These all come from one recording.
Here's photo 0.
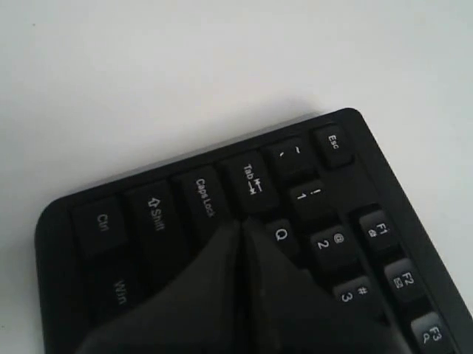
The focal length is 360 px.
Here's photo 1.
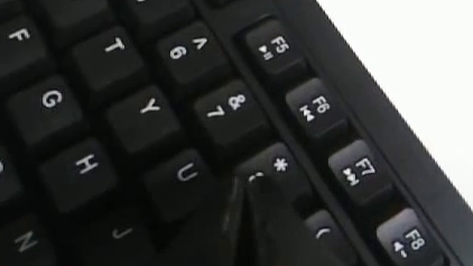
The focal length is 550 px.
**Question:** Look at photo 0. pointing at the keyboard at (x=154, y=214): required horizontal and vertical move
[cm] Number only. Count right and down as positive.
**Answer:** (-3, -1)

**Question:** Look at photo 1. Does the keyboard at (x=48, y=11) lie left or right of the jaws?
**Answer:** left

